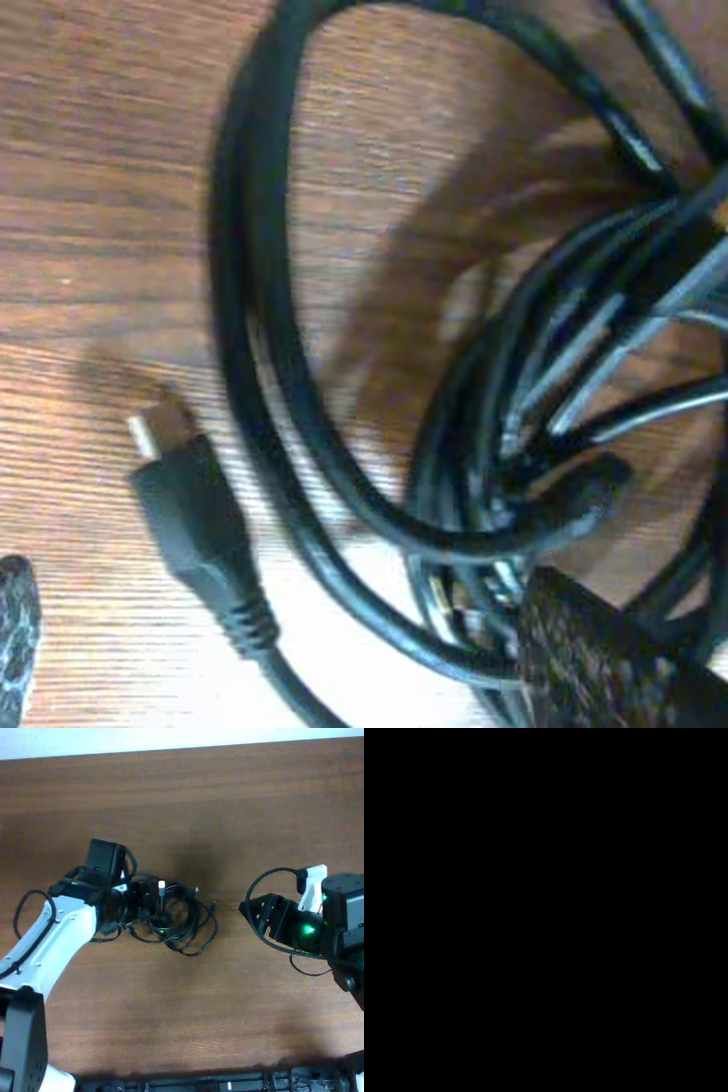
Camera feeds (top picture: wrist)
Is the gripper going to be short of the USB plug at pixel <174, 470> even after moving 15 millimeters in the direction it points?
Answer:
yes
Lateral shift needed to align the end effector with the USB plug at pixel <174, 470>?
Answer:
left: 2.3 centimeters
